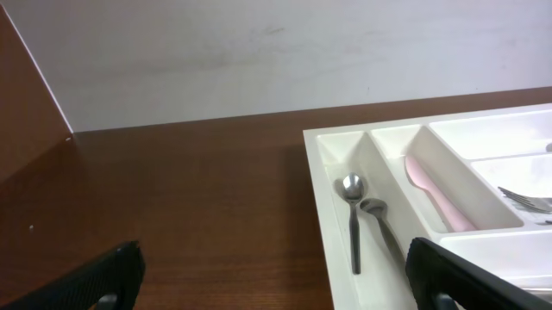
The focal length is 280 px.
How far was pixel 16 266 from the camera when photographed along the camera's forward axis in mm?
333

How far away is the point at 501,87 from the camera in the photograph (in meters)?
0.574

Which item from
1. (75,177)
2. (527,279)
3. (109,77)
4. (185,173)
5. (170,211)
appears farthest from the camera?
(109,77)

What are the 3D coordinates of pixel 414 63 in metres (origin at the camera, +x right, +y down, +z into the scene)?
(0.276, -0.186, 0.559)

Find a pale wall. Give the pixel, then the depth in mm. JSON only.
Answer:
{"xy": [258, 52], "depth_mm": 564}

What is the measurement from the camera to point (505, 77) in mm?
564

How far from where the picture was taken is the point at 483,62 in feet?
1.808

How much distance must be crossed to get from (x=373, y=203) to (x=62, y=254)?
383 mm

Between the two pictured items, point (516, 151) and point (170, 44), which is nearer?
point (516, 151)

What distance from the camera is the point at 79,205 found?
1.381 ft

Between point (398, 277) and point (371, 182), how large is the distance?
139 mm

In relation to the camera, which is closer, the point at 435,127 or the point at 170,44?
the point at 435,127

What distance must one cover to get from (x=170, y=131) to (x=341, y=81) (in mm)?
383

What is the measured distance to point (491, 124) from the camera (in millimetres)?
401

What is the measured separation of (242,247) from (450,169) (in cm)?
26.3

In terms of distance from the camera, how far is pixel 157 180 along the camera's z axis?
0.454 meters

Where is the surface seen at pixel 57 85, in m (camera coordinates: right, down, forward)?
(-0.494, -0.158, 0.623)

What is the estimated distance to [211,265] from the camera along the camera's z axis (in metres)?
0.299
